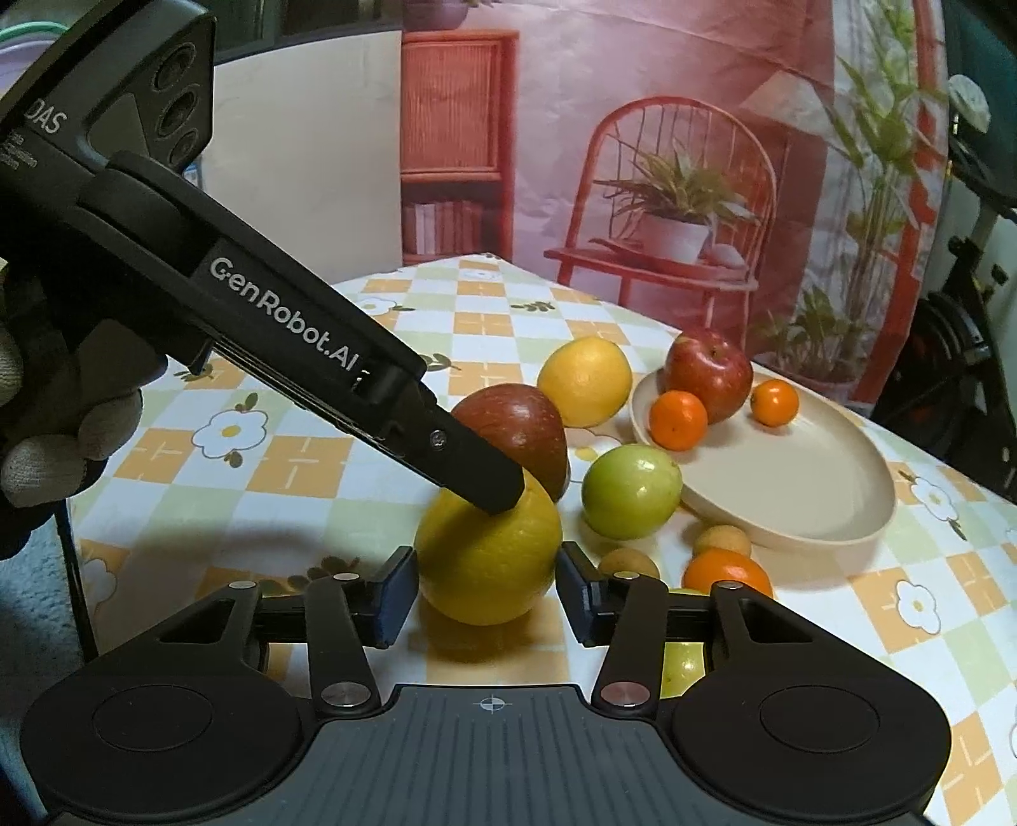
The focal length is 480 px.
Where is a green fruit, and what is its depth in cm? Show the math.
Location: (634, 486)
Edge pixels: (581, 492), (680, 492)
Apparent size = 680 - 581 = 99 px
Physical size ≈ 4.6 cm
Distance from the camera = focal length · physical size / apparent size = 480 · 4.6 / 99 = 22.3 cm
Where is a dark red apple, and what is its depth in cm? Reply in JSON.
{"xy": [704, 365], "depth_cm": 27.6}
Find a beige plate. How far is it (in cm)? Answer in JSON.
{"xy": [803, 486], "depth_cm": 25.7}
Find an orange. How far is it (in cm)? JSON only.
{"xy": [679, 422], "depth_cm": 26.6}
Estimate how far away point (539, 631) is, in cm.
18.2
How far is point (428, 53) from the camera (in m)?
0.62
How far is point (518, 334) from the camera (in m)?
0.43
